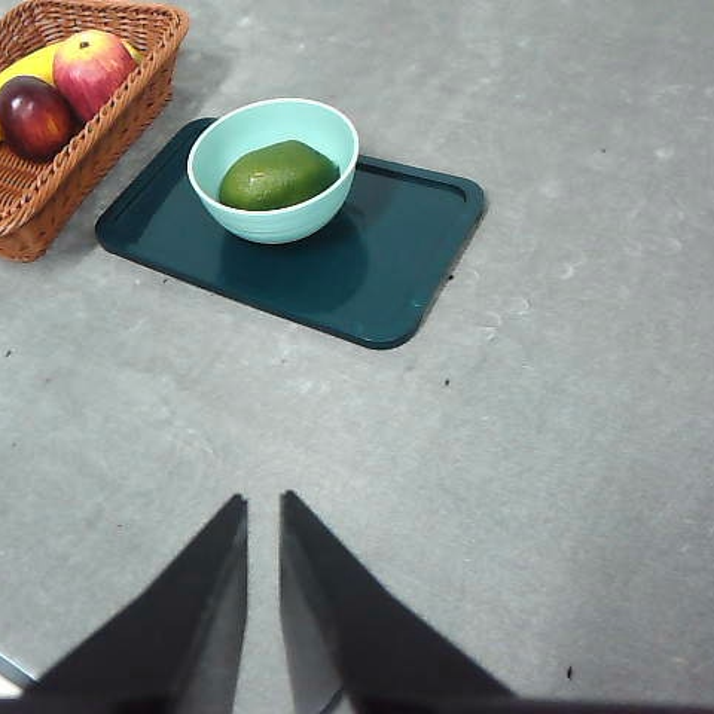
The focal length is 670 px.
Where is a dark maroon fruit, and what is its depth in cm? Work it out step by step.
Pixel: (36, 113)
Opposite edges: (7, 143), (58, 92)
Size in pixels = sqrt((58 - 7)^2 + (143 - 92)^2) = 72 px
Physical size: about 6.0 cm
Depth = focal length * physical size / size in pixels = 670 * 6.0 / 72 = 55.8 cm
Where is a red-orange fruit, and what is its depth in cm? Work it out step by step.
Pixel: (92, 72)
Opposite edges: (64, 94), (120, 38)
Size in pixels = sqrt((120 - 64)^2 + (94 - 38)^2) = 79 px
Physical size: about 6.6 cm
Depth = focal length * physical size / size in pixels = 670 * 6.6 / 79 = 56.0 cm
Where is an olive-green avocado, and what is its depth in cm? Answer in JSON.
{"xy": [278, 177], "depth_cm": 46.6}
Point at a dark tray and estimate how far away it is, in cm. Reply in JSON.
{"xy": [397, 268], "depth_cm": 46.4}
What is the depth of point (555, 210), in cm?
47.9
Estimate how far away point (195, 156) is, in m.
0.47
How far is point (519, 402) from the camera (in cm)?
39.5
